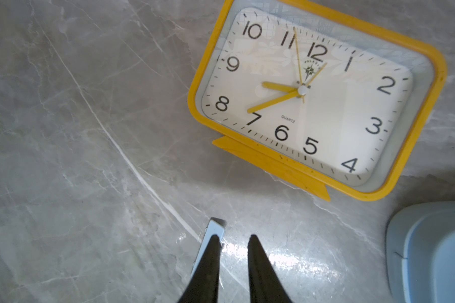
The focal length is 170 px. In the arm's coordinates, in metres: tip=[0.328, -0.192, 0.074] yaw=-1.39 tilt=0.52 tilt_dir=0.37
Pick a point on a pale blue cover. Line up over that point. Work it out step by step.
Pale blue cover: at (214, 226)
Where the gripper would land: (240, 211)
Error right in the picture ≈ -0.024 m
Error up in the picture ≈ -0.015 m
Picture right, in the arm's axes = (cos(yaw), sin(yaw)) = (cos(-1.39), sin(-1.39)) = (0.180, -0.984)
Picture up, in the arm's axes = (-sin(yaw), cos(yaw)) = (0.984, 0.180)
Move = error right * picture right + error up * picture up = -0.024 * (0.180, -0.984) + (-0.015) * (0.984, 0.180) = (-0.019, 0.021) m
New position = tip + move = (0.328, -0.192) + (-0.019, 0.021) = (0.309, -0.171) m
Distance to move = sqrt((-0.019)^2 + 0.021^2) = 0.028 m
Already lined up (within 0.02 m)? 0.028 >= 0.02, so no
